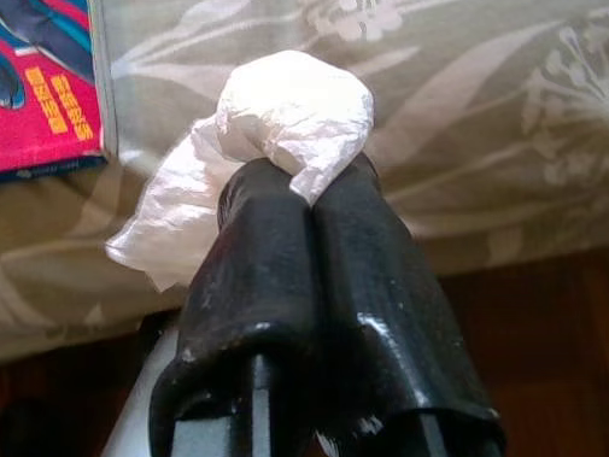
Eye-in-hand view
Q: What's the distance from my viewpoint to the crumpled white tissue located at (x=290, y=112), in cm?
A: 8.0
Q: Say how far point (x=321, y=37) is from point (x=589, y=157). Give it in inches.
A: 5.5
